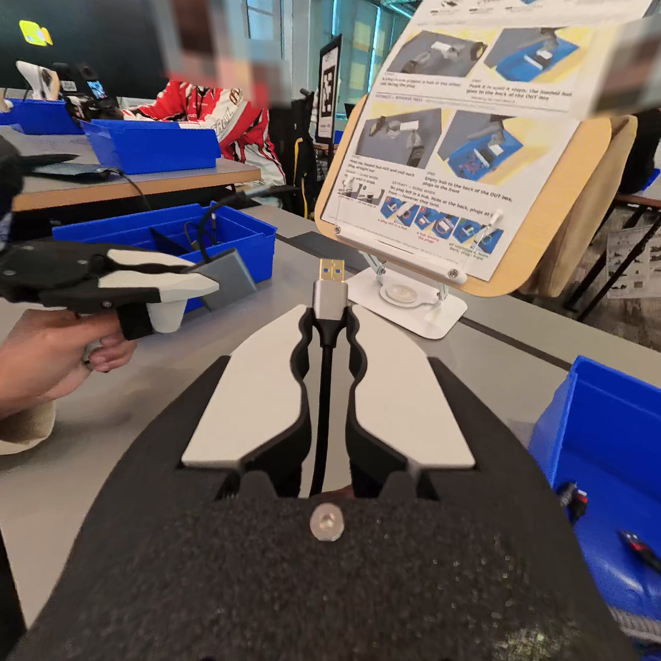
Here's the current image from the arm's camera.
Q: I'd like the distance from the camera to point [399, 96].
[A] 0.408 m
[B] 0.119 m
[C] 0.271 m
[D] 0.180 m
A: A
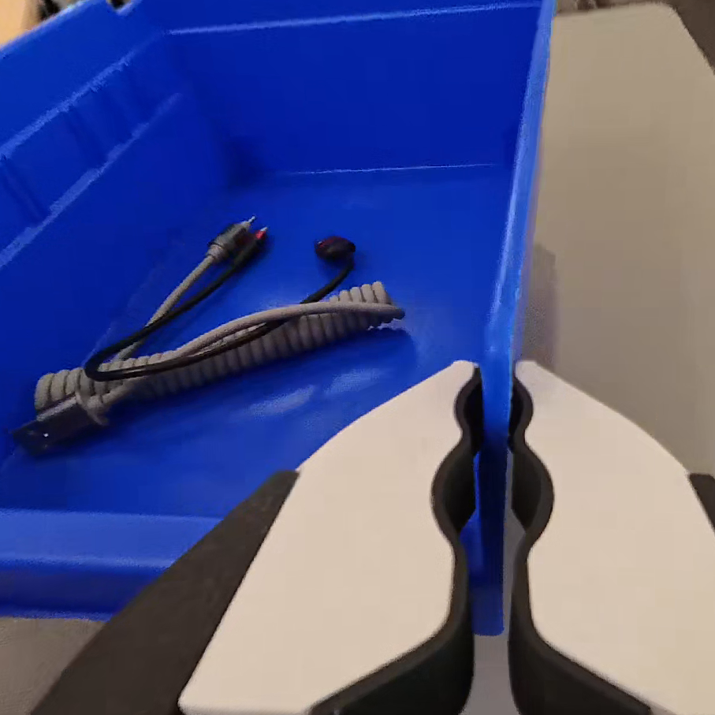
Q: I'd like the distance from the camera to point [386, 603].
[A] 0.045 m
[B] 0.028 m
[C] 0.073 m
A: C
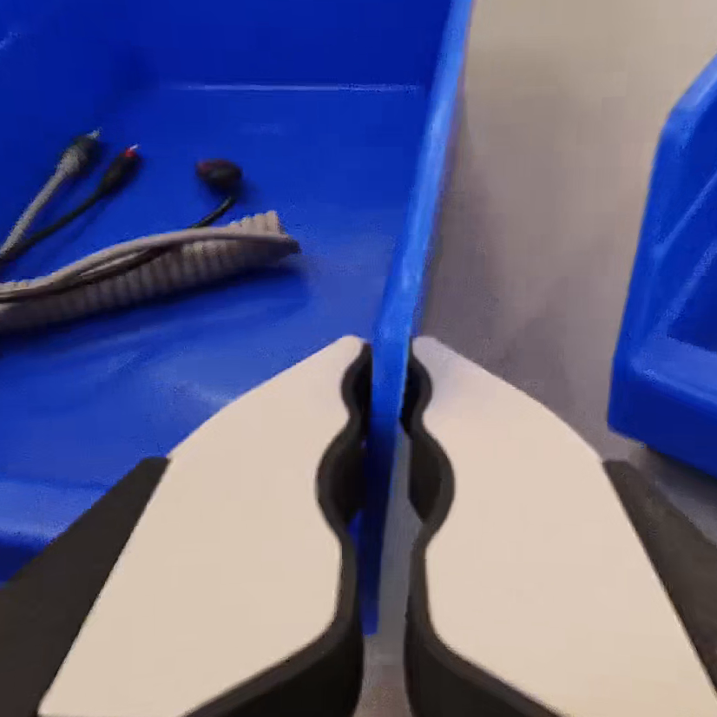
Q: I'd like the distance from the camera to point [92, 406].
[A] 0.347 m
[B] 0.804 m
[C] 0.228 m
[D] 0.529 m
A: C
